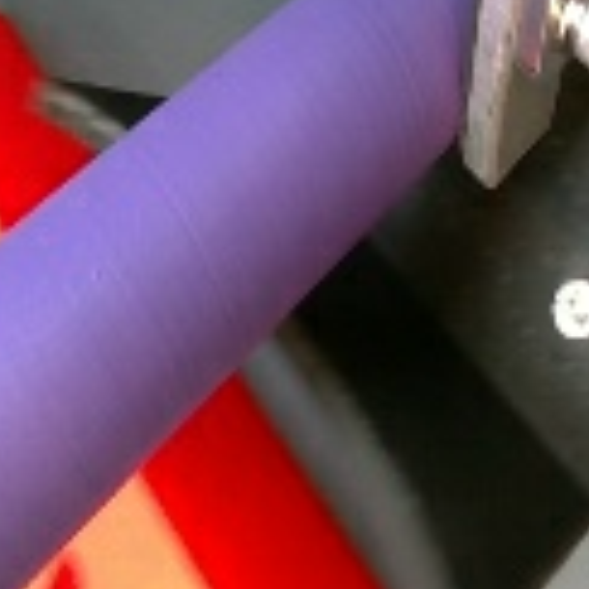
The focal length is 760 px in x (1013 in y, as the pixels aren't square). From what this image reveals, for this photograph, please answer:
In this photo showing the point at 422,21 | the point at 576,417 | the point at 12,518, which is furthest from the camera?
the point at 576,417

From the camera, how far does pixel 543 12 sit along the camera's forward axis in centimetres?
11.7

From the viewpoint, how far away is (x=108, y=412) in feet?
0.389

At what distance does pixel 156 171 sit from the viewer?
124 millimetres

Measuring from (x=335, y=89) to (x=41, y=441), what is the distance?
0.205 feet

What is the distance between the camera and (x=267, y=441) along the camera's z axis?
0.726ft

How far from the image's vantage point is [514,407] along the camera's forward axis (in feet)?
0.562

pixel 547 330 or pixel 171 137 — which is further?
pixel 547 330

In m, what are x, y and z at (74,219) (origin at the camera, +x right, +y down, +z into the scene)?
(-0.034, -0.009, 0.122)

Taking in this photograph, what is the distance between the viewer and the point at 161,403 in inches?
4.88

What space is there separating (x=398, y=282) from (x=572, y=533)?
61mm

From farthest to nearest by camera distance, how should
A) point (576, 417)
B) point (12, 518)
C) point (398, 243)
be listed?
point (398, 243) → point (576, 417) → point (12, 518)

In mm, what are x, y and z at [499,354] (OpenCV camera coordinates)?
(48, 11, 173)

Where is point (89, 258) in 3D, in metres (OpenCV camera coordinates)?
(-0.031, -0.004, 0.119)

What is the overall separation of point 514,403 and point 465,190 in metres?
0.039

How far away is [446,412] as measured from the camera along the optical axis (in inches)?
6.09

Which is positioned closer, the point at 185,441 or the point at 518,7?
the point at 518,7

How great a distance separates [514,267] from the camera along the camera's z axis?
0.170m

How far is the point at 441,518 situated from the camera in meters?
0.129

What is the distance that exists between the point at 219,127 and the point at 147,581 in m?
0.096

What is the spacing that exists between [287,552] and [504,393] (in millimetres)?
64

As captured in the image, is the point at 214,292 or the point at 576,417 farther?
the point at 576,417

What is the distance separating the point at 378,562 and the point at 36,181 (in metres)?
0.136
